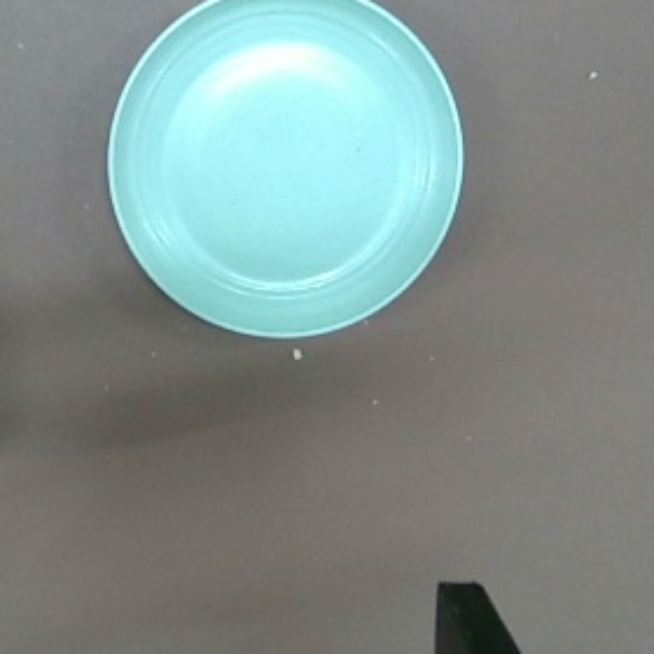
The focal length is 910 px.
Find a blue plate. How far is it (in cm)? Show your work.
Location: (286, 127)
Opposite edges: (159, 286), (412, 33)
Apparent size = √((412 − 159)² + (286 − 33)²) = 358 px
Physical size ≈ 19.9 cm
Distance = focal length × physical size / apparent size = 910 × 19.9 / 358 = 50.6 cm
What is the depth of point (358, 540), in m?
0.577
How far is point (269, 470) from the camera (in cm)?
56.5
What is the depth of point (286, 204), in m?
0.528
